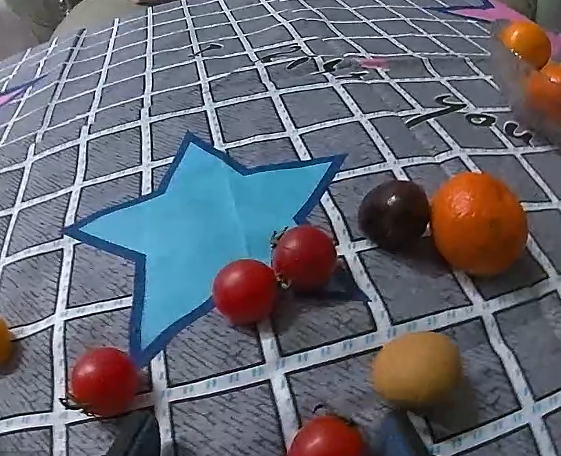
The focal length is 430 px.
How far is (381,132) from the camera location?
0.22 metres

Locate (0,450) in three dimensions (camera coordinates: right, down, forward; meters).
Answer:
(-0.100, 0.074, 0.111)

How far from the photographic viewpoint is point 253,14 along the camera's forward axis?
380 millimetres

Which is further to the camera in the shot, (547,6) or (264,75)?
(547,6)

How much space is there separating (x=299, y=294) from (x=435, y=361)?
5.8 cm

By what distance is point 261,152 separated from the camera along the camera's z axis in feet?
0.70

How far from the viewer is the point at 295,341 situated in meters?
0.14

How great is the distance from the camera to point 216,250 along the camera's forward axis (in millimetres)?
169

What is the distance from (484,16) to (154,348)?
44.6 cm

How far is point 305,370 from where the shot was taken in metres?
0.13

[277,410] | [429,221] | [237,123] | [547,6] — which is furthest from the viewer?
[547,6]

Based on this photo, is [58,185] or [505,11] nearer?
[58,185]

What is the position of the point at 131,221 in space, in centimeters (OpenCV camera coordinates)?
(-6.7, -0.4, 18.5)

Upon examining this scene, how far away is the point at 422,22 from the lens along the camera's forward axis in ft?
1.16

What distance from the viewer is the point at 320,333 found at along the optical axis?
139mm

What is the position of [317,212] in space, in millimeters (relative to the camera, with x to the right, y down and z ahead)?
(16, -7, 180)

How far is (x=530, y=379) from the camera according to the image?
0.12 m

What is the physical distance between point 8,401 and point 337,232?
14.5 cm

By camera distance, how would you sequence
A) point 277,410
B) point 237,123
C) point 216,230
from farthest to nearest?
point 237,123 > point 216,230 > point 277,410

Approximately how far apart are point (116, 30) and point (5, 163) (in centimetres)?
23.3

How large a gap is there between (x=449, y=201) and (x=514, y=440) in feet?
0.28

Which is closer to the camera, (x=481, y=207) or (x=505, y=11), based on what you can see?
(x=481, y=207)

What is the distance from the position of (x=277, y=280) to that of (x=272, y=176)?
7.0 cm
